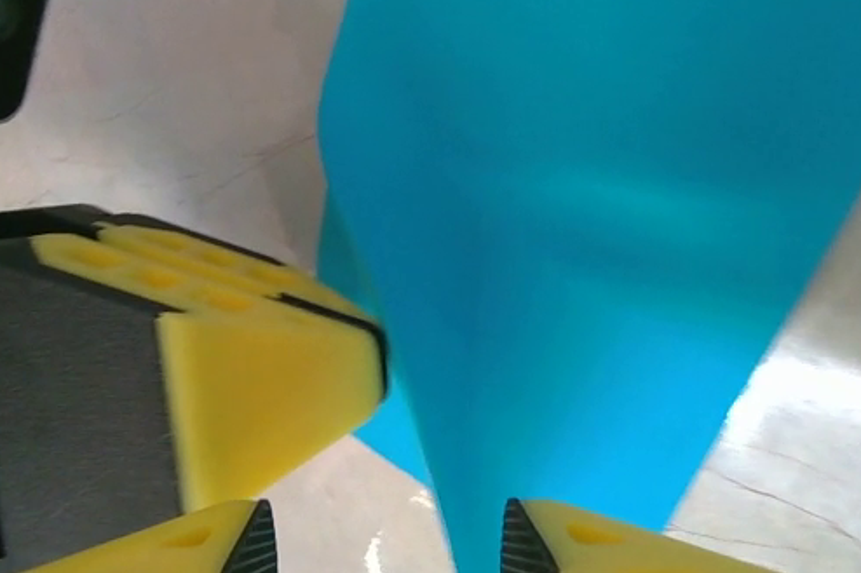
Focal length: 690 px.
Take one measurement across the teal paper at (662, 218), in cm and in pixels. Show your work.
Physical size ≈ 10.0 cm
Edge pixels: (342, 218), (842, 218)
Size in pixels = 842 - 342 = 500 px
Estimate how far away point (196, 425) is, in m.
0.103
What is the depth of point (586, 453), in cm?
14.1
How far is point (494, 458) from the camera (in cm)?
16.0
